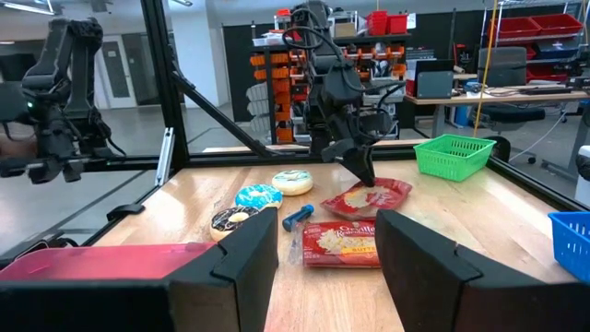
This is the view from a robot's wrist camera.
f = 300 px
**Figure out the distance from the fingertips to the red popcorn packet @ [357, 203]. Roughly is fine. Tell me briefly.**
Looks like 41 centimetres.

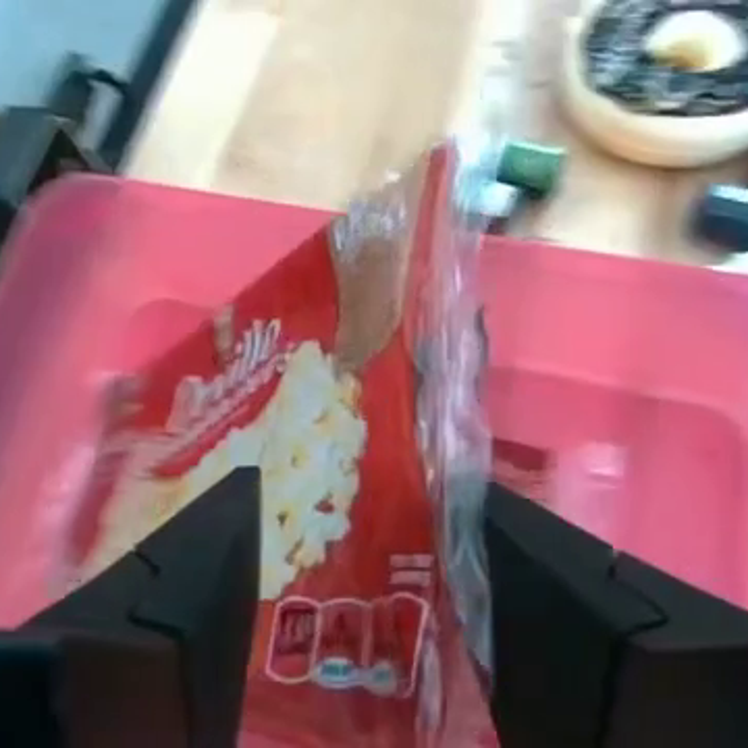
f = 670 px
**Figure out the distance from the fingertips to the pink tray @ [711, 395]. Roughly is fine. Tell me briefly.**
Looks like 18 centimetres.

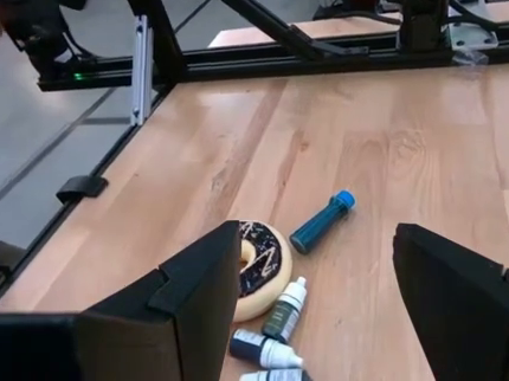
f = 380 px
**Figure out the distance from the fingertips to the small blue cylinder @ [304, 239]. Roughly is fine. Tell me briefly.**
Looks like 19 centimetres.

